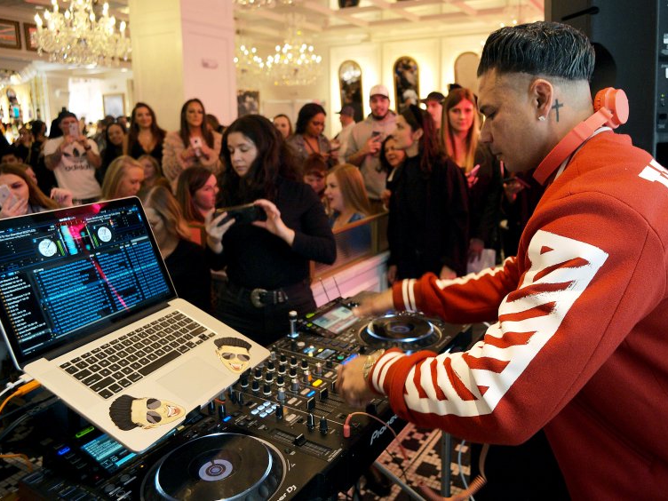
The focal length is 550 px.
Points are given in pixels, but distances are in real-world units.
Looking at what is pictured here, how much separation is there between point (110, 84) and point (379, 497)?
16.7 ft

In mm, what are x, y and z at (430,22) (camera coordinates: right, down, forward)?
(1960, -4616, 11051)

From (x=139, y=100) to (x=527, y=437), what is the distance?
652cm

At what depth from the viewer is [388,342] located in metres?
1.55

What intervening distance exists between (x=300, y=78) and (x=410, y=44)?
12.1 feet

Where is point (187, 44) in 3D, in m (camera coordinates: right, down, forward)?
(-1.54, -2.18, 6.00)

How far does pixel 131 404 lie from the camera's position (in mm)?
1065

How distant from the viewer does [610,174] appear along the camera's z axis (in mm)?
883

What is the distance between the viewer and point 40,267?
1.16m

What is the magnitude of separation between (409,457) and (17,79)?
308 centimetres

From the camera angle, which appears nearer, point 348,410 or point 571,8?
point 348,410

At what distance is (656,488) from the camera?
962 mm

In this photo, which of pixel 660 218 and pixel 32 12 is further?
pixel 32 12

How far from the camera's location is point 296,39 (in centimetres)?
876

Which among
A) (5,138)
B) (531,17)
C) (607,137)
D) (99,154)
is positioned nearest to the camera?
(607,137)

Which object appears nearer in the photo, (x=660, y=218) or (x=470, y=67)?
(x=660, y=218)

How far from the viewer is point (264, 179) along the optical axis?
7.41 feet

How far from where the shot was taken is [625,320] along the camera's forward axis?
0.82 m

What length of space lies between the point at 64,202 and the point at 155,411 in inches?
65.3

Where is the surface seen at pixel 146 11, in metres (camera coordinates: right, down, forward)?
(-2.02, -2.58, 6.15)

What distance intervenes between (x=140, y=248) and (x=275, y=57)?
906 cm

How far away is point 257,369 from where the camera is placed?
1392 millimetres

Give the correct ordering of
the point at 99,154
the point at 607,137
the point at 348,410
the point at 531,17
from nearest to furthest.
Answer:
the point at 607,137 → the point at 348,410 → the point at 99,154 → the point at 531,17
